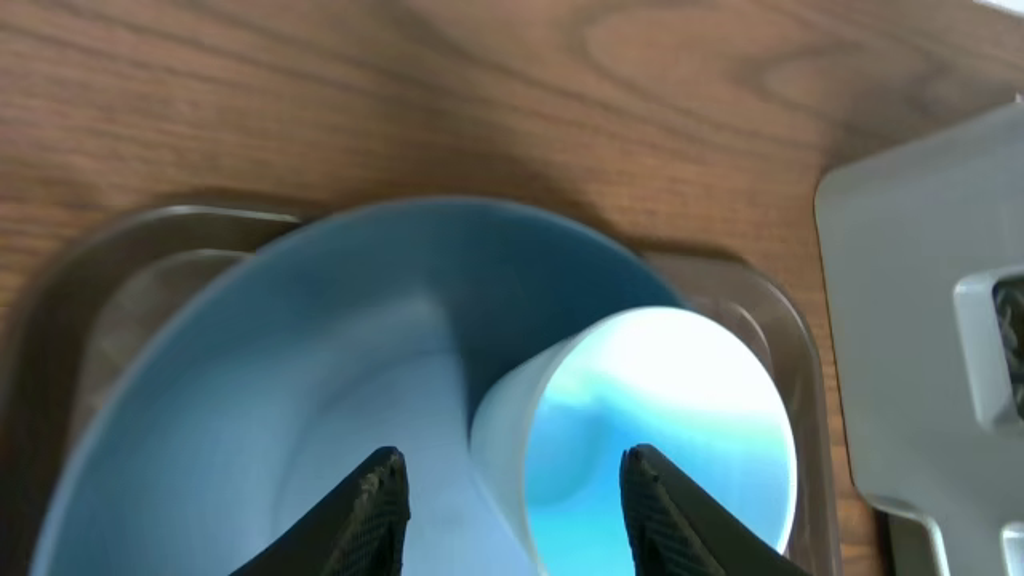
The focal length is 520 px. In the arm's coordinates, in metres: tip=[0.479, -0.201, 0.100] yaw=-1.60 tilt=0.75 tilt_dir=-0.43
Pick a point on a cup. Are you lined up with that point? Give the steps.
Cup: pixel (560, 397)
Where the gripper would land if it went straight down: (416, 440)
Offset right in the image ~ 0.050 m
Offset up in the image ~ 0.015 m
Image right, in the arm's axes = (cos(yaw), sin(yaw)) = (cos(-1.60), sin(-1.60)) = (-0.029, -1.000)
Image up, in the arm's axes = (-sin(yaw), cos(yaw)) = (1.000, -0.029)
Move = offset right * image right + offset up * image up = 0.050 * (-0.029, -1.000) + 0.015 * (1.000, -0.029) = (0.014, -0.050) m
Goal = tip + move = (0.479, -0.201) + (0.014, -0.050) = (0.493, -0.251) m
Distance to move = sqrt(0.014**2 + (-0.050)**2) = 0.052 m
Lined up (within 0.02 m)? 0.052 >= 0.02, so no
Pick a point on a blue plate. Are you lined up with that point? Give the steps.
Blue plate: pixel (332, 357)
Where the gripper would land if it went straight down: (416, 440)
Offset right in the image ~ -0.031 m
Offset up in the image ~ 0.027 m
Image right, in the arm's axes = (cos(yaw), sin(yaw)) = (cos(-1.60), sin(-1.60)) = (-0.029, -1.000)
Image up, in the arm's axes = (-sin(yaw), cos(yaw)) = (1.000, -0.029)
Move = offset right * image right + offset up * image up = -0.031 * (-0.029, -1.000) + 0.027 * (1.000, -0.029) = (0.028, 0.030) m
Goal = tip + move = (0.479, -0.201) + (0.028, 0.030) = (0.507, -0.171) m
Distance to move = sqrt(0.028**2 + 0.030**2) = 0.041 m
Lined up (within 0.02 m)? 0.041 >= 0.02, so no
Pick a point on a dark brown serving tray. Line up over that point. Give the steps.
Dark brown serving tray: pixel (98, 304)
Where the gripper would land if it went straight down: (416, 440)
Offset right in the image ~ -0.103 m
Offset up in the image ~ 0.041 m
Image right, in the arm's axes = (cos(yaw), sin(yaw)) = (cos(-1.60), sin(-1.60)) = (-0.029, -1.000)
Image up, in the arm's axes = (-sin(yaw), cos(yaw)) = (1.000, -0.029)
Move = offset right * image right + offset up * image up = -0.103 * (-0.029, -1.000) + 0.041 * (1.000, -0.029) = (0.044, 0.102) m
Goal = tip + move = (0.479, -0.201) + (0.044, 0.102) = (0.523, -0.099) m
Distance to move = sqrt(0.044**2 + 0.102**2) = 0.111 m
Lined up already (within 0.02 m)? 0.111 >= 0.02, so no
